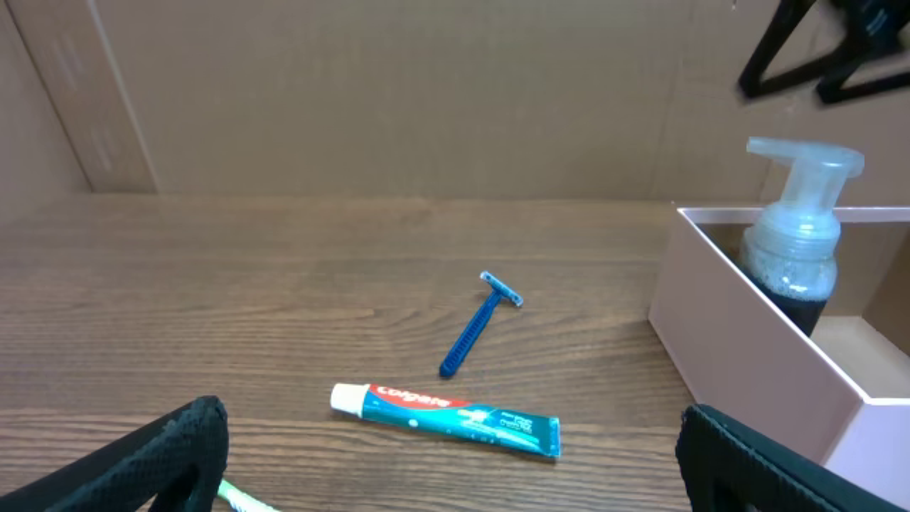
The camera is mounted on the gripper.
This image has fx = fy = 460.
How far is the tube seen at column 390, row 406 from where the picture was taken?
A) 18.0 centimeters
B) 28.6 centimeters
B
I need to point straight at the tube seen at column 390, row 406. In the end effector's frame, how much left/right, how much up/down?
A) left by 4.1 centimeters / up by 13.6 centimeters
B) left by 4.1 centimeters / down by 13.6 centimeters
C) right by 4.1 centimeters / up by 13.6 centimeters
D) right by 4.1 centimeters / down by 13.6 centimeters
B
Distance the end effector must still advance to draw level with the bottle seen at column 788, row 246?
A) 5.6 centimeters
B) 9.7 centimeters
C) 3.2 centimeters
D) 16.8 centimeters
D
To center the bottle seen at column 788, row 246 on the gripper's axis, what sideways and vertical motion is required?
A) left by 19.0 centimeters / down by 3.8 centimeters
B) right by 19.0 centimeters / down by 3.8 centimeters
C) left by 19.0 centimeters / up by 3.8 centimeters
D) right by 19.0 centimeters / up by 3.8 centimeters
B
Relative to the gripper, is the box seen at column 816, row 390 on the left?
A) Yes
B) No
B
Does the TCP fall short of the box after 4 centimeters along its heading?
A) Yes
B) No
A
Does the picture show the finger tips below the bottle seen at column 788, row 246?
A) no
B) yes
B
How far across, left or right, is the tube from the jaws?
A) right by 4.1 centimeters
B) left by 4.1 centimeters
B
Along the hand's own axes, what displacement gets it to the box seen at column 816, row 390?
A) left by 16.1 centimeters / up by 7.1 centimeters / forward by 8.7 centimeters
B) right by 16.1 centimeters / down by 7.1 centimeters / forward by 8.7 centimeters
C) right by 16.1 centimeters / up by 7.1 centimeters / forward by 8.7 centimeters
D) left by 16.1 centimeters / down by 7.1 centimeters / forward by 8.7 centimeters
B
